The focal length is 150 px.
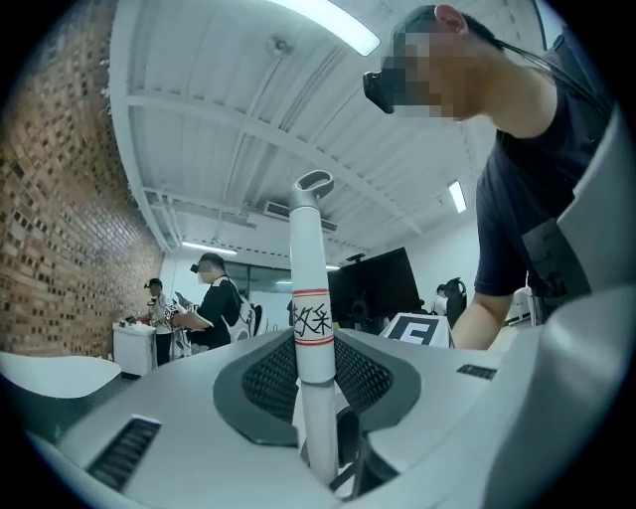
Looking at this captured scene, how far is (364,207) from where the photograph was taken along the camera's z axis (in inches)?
115.71

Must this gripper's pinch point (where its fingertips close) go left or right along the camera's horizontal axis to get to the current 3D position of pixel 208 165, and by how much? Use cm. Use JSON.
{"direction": "left", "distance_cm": 149.1}

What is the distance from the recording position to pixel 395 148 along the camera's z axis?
1.726 m

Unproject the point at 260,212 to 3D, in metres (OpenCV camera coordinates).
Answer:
(-1.004, -0.775, 2.767)

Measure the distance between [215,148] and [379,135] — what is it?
2.136m

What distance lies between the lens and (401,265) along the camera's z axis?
1608 millimetres

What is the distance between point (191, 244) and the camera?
3210 mm

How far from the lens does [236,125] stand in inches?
48.39

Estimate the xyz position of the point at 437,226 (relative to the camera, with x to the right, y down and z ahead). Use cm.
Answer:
(348.2, -72.7, 344.1)

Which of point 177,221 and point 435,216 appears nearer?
point 177,221

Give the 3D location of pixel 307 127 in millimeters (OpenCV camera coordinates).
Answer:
(-62, -1495, 1494)

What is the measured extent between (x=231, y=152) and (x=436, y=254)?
15.777 ft

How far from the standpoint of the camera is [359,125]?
1.466m

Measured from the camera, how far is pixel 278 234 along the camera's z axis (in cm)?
359.6

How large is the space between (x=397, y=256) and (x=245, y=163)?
236.5 cm

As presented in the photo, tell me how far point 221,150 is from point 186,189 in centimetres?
101.8

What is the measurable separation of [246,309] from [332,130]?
2114 millimetres

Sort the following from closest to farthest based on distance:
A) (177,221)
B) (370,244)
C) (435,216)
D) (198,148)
(198,148), (177,221), (435,216), (370,244)

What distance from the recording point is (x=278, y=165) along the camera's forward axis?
6.495ft

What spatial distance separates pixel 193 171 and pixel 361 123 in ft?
7.832

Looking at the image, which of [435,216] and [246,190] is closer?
[246,190]

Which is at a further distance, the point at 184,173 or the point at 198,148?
the point at 184,173

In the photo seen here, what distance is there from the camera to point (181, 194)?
6.435ft

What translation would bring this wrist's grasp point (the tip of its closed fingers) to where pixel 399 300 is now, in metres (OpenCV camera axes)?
(1.001, 0.510, 1.439)

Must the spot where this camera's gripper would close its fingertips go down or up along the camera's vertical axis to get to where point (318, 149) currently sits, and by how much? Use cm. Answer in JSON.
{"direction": "up", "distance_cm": 140.2}

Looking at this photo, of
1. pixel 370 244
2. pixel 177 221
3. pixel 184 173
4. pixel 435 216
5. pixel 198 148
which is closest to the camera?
pixel 198 148

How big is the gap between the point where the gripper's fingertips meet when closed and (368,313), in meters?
1.935
